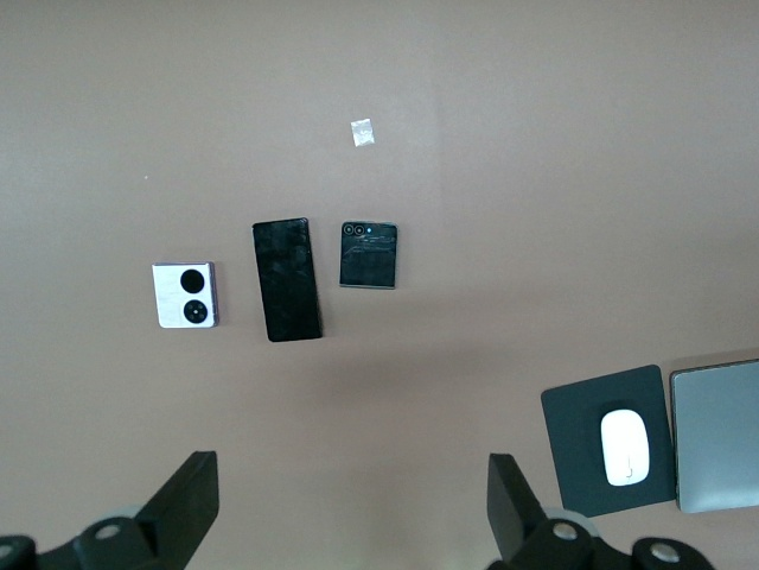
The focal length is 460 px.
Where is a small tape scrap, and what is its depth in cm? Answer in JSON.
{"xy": [364, 132], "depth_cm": 56.5}
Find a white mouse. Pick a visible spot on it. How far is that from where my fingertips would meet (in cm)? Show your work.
Where the fingertips would meet: pixel (354, 464), depth ≈ 16.4 cm
White mouse: pixel (626, 447), depth ≈ 61.2 cm
Forward = object depth - fingertip depth = 61.2 - 16.4 = 44.8 cm
Right of the fingertips ≈ 33.7 cm
Down from the fingertips ≈ 14.8 cm
Straight-line distance = √(forward² + right² + down²) = √(44.8² + 33.7² + 14.8²) = 58.0 cm
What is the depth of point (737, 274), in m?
0.584
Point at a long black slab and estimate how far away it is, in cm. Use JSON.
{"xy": [287, 279], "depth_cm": 59.3}
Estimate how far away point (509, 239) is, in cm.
58.4
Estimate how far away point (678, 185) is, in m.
0.565
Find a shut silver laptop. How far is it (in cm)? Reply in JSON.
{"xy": [716, 432], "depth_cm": 61.5}
